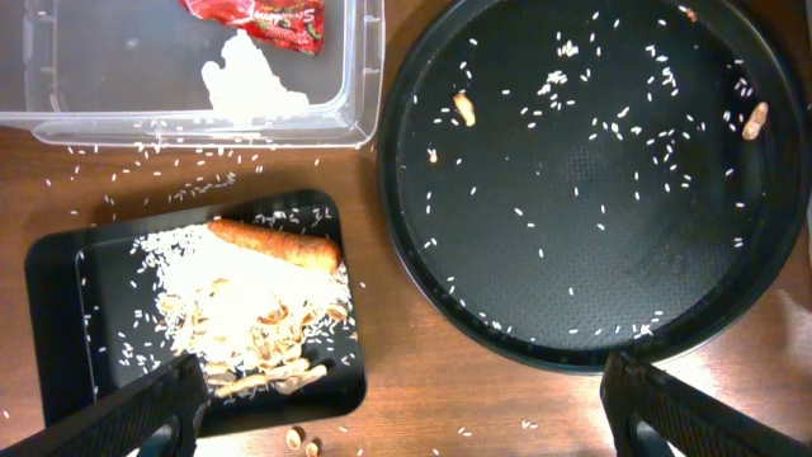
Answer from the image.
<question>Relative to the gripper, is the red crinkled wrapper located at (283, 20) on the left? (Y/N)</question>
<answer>Y</answer>
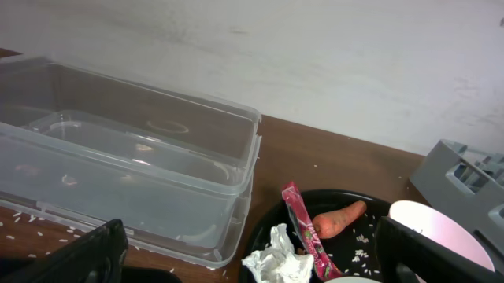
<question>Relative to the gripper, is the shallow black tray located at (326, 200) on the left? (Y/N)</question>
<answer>N</answer>
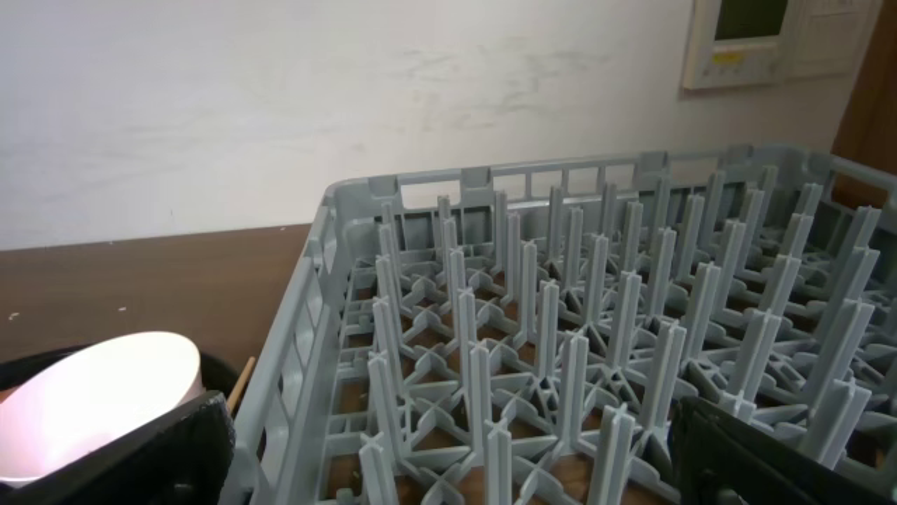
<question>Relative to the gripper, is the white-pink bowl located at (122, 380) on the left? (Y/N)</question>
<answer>Y</answer>
